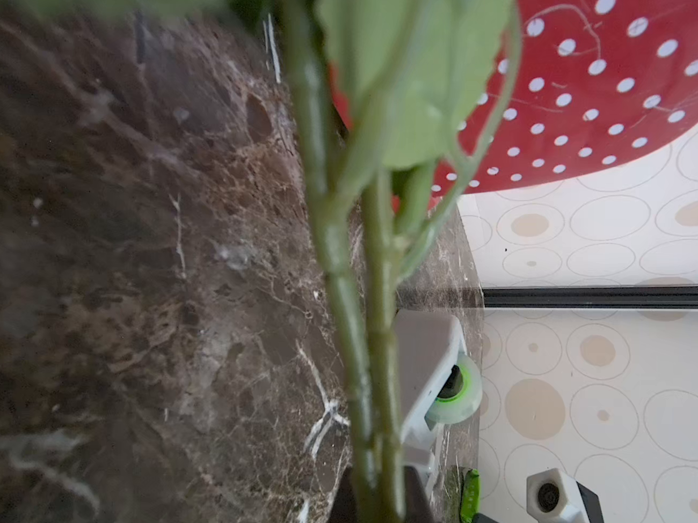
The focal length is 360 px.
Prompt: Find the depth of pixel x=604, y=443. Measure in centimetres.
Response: 57.0 cm

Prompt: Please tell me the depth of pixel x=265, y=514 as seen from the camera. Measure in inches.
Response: 5.8 in

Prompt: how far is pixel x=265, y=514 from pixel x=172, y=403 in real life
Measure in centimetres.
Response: 6.7 cm

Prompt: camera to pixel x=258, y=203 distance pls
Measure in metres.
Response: 0.155 m

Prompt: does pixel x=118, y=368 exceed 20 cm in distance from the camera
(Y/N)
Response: N

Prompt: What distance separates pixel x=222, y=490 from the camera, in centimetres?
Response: 12.9 cm

